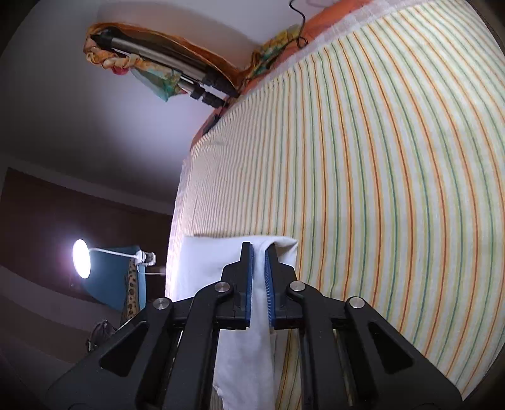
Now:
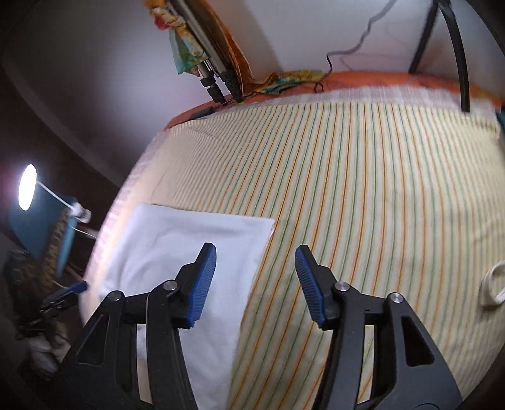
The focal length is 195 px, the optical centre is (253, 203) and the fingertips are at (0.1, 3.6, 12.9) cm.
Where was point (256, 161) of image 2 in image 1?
[266, 155]
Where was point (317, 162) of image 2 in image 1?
[330, 126]
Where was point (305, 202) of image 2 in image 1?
[328, 189]
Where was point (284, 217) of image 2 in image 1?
[308, 219]
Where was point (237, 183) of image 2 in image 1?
[254, 188]
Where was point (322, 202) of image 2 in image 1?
[349, 182]
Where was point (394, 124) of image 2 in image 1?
[400, 39]
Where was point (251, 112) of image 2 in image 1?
[248, 102]
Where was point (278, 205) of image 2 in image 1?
[299, 202]
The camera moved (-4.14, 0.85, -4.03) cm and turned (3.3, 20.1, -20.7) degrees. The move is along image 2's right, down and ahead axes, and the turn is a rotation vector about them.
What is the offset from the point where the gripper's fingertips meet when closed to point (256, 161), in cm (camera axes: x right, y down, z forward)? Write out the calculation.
Same point in image 1: (266, 155)
Lens distortion: small
Corrected for the turn = (266, 155) rotated by (-3.3, -20.1, 20.7) degrees = (213, 161)
Shift in x = 213 - 256 = -43 px
Pixels from centre = 213 - 253 = -40 px
Depth = (focal length · move right - pixels from centre · move ahead) / shift = (195 · (-4.14) - (-40) · (-4.03)) / (-43) = (-807.3 - 161.2) / (-43) = -968.5 / (-43) = 22.5 cm
Right of the camera = (x - centre x) · depth / focal length = (256 - 253) · 22.5 / 195 = 0.3 cm
Down from the camera = (y - centre y) · depth / focal length = (161 - 203) · 22.5 / 195 = -4.8 cm
Offset = (right, down, depth) - fingertips = (0.3, -4.8, 22.5) - (0.1, 3.6, 12.9) = (0.2, -8.4, 9.6) cm
Between the fingers? no
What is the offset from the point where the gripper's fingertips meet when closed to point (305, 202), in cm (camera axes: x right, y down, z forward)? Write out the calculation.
Same point in image 1: (328, 189)
Lens distortion: small
Corrected for the turn = (328, 189) rotated by (-3.3, -20.1, 20.7) degrees = (256, 214)
Shift in x = 256 - 305 = -49 px
Pixels from centre = 256 - 253 = 3 px
Depth = (focal length · move right - pixels from centre · move ahead) / shift = (195 · (-4.14) - 3 · (-4.03)) / (-49) = (-807.3 - (-12.09)) / (-49) = -795.21 / (-49) = 16.2 cm
Right of the camera = (x - centre x) · depth / focal length = (305 - 253) · 16.2 / 195 = 4.3 cm
Down from the camera = (y - centre y) · depth / focal length = (202 - 203) · 16.2 / 195 = -0.1 cm
Offset = (right, down, depth) - fingertips = (4.3, -0.1, 16.2) - (0.1, 3.6, 12.9) = (4.2, -3.7, 3.3) cm
Between the fingers? no
